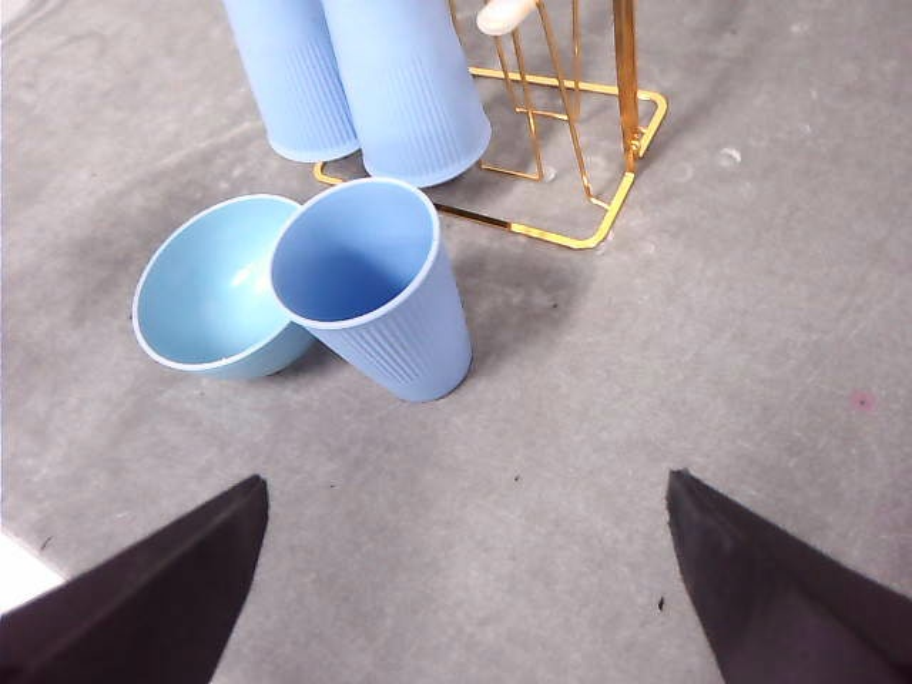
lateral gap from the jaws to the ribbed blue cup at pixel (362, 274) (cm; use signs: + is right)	-5.6
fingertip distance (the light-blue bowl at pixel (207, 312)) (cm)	33.4
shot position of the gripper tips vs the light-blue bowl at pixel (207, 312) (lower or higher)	lower
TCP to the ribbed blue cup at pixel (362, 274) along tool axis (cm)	22.6
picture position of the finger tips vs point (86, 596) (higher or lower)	higher
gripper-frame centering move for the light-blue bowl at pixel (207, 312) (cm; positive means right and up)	-16.5, -6.0
